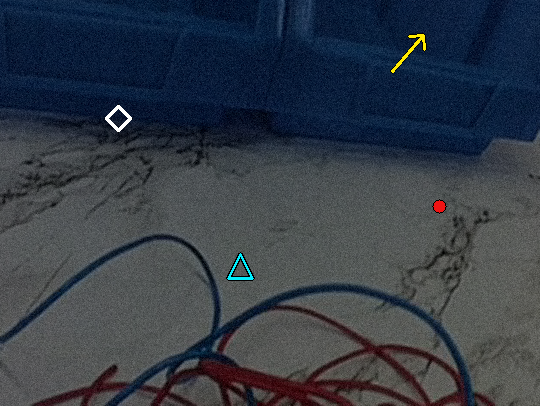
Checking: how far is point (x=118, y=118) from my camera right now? 25 cm
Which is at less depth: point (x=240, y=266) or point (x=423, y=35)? point (x=240, y=266)
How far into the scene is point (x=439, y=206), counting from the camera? 26 cm
